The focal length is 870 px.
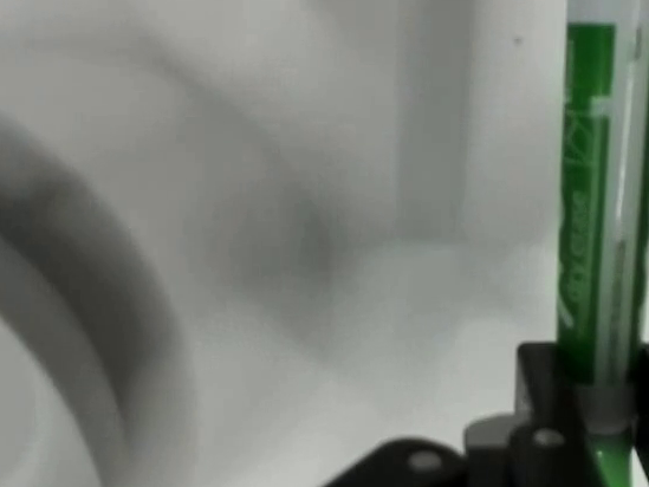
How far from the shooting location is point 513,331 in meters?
0.252

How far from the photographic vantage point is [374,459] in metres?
0.119

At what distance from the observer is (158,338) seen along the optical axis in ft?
0.861

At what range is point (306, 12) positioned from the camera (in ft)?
0.753

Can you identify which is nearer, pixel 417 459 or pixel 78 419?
pixel 417 459

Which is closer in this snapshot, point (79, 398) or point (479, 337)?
point (79, 398)

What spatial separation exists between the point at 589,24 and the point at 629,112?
16mm

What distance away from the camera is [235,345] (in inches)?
10.30

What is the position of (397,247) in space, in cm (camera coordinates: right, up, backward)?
(2.1, -0.1, -24.7)

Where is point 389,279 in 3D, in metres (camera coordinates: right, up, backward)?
(0.019, -0.011, -0.251)

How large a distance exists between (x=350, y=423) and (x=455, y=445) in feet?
0.111

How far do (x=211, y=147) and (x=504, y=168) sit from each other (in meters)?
0.080

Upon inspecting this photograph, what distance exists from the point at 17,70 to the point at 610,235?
0.165 meters

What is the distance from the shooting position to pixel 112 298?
25.9 centimetres

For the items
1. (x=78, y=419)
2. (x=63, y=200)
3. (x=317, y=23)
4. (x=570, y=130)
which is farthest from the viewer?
(x=63, y=200)

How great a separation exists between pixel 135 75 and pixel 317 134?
0.049m

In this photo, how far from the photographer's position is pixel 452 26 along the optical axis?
0.227 meters

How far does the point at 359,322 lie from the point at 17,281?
9.4cm

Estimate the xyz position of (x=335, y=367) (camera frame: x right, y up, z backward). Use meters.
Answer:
(0.003, -0.037, -0.261)

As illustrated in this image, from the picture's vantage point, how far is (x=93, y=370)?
0.218 m

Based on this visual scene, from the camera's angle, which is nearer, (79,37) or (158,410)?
(79,37)

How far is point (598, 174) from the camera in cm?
14.3

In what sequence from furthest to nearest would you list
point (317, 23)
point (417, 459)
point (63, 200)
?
point (63, 200)
point (317, 23)
point (417, 459)
